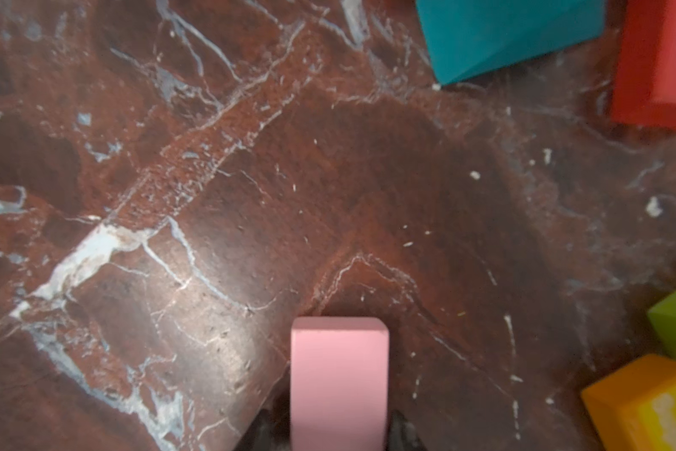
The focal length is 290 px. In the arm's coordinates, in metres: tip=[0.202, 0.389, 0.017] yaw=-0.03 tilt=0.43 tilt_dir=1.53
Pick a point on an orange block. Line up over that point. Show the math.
Orange block: at (656, 437)
Going straight down, the gripper lands at: (322, 422)
Error right in the image ≈ 0.106 m
Error up in the image ≈ -0.004 m
Image right, in the arm's axes = (cos(yaw), sin(yaw)) = (cos(-0.03), sin(-0.03)) = (1.000, -0.030)
Image up, in the arm's axes = (-sin(yaw), cos(yaw)) = (0.030, 1.000)
Move = error right × image right + error up × image up = 0.106 × (1.000, -0.030) + (-0.004) × (0.030, 1.000) = (0.106, -0.007) m
New position = tip + move = (0.202, 0.389) + (0.106, -0.007) = (0.308, 0.382) m
Distance to move = √(0.106² + (-0.007)²) = 0.106 m
Lined up before the move (within 0.02 m)? 0.106 ≥ 0.02, so no
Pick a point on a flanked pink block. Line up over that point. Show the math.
Flanked pink block: at (339, 353)
Going straight down, the gripper lands at: (322, 422)
Error right in the image ≈ 0.005 m
Error up in the image ≈ 0.024 m
Image right, in the arm's axes = (cos(yaw), sin(yaw)) = (cos(-0.03), sin(-0.03)) = (1.000, -0.030)
Image up, in the arm's axes = (-sin(yaw), cos(yaw)) = (0.030, 1.000)
Move = error right × image right + error up × image up = 0.005 × (1.000, -0.030) + 0.024 × (0.030, 1.000) = (0.006, 0.024) m
New position = tip + move = (0.202, 0.389) + (0.006, 0.024) = (0.208, 0.413) m
Distance to move = √(0.006² + 0.024²) = 0.025 m
Lined up before the move (within 0.02 m)? 0.025 ≥ 0.02, so no
